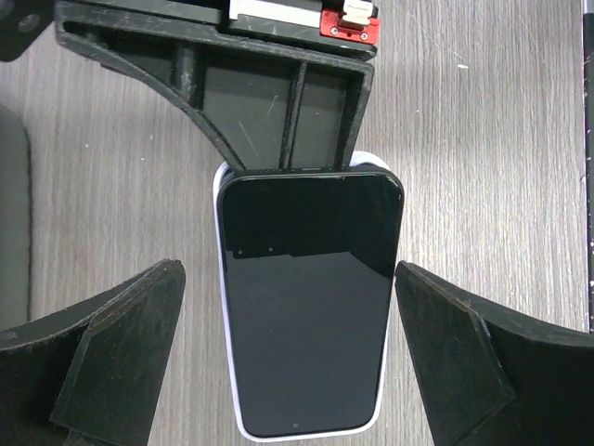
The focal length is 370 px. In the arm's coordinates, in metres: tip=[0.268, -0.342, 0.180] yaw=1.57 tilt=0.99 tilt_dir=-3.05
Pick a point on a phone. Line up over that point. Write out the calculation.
Phone: at (308, 239)
Spot straight below the gripper: (289, 269)
Error right in the image ≈ 0.008 m
Error up in the image ≈ 0.011 m
Image right, in the arm's axes = (cos(yaw), sin(yaw)) = (cos(1.57), sin(1.57)) = (0.001, 1.000)
Image up, in the arm's axes = (-sin(yaw), cos(yaw)) = (-1.000, 0.001)
Move = error right * image right + error up * image up = 0.008 * (0.001, 1.000) + 0.011 * (-1.000, 0.001) = (-0.011, 0.008) m
New position = tip + move = (0.268, -0.342) + (-0.011, 0.008) = (0.257, -0.334) m
Length of the move = sqrt((-0.011)^2 + 0.008^2) = 0.014 m
Lined up to begin with (within 0.02 m)? 0.014 < 0.02, so yes
